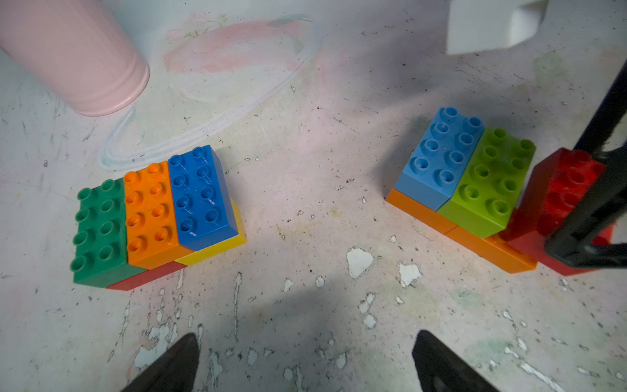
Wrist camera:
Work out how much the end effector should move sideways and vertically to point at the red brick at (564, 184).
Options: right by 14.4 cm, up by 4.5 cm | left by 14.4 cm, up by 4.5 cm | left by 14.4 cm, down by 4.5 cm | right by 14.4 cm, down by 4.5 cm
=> right by 14.4 cm, up by 4.5 cm
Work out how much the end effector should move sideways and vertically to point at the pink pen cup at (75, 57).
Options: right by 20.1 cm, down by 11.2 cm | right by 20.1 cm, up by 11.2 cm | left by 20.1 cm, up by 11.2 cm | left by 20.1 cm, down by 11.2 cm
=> left by 20.1 cm, up by 11.2 cm
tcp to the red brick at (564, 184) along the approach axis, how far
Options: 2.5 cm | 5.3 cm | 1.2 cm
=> 5.3 cm
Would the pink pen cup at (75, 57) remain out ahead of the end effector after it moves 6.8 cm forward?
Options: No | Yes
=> Yes
